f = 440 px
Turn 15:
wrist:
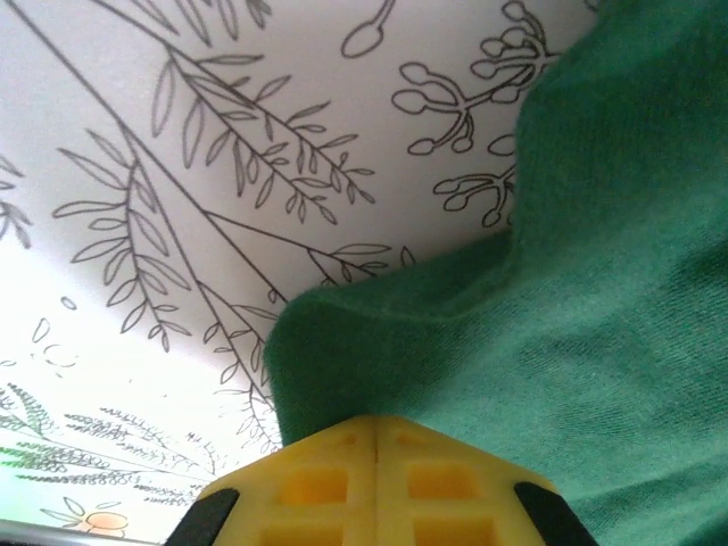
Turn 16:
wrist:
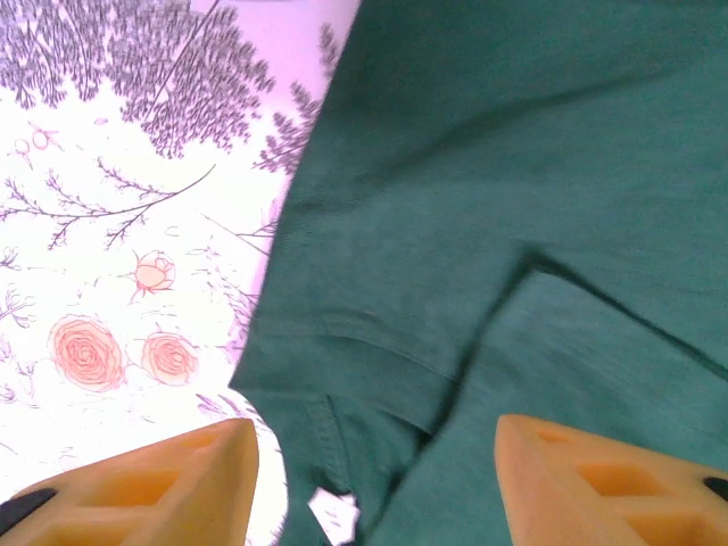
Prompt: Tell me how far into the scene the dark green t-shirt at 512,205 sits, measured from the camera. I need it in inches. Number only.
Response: 6.1

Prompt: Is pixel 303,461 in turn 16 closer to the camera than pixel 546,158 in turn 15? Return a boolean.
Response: False

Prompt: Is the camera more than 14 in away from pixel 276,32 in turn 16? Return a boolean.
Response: False

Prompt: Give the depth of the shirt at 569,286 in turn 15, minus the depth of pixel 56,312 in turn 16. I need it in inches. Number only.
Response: -4.7

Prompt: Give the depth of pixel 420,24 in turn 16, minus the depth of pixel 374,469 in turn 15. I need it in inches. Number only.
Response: 3.0

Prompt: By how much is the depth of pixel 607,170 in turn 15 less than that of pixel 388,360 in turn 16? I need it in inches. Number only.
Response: 4.6

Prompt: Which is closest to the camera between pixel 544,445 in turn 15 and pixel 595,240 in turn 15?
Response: pixel 595,240 in turn 15

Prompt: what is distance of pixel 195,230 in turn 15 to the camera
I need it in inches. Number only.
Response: 2.7

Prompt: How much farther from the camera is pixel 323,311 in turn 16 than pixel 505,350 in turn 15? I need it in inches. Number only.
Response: 3.6

